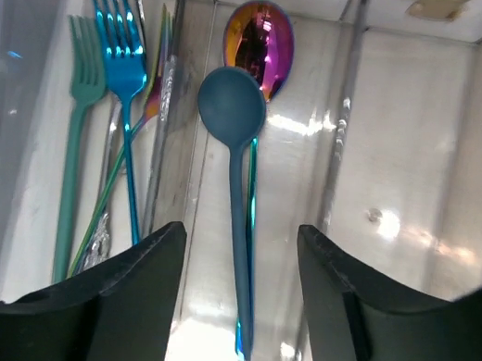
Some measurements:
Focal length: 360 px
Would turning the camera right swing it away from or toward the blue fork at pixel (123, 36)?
Away from
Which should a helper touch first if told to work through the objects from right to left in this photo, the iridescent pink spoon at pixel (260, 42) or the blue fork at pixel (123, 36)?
The iridescent pink spoon
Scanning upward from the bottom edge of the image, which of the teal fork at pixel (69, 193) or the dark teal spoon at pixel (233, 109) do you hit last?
The dark teal spoon
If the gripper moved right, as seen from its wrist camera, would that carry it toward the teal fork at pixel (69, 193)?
No
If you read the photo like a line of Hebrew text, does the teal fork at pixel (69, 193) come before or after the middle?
After
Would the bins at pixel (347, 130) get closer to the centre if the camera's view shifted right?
Yes
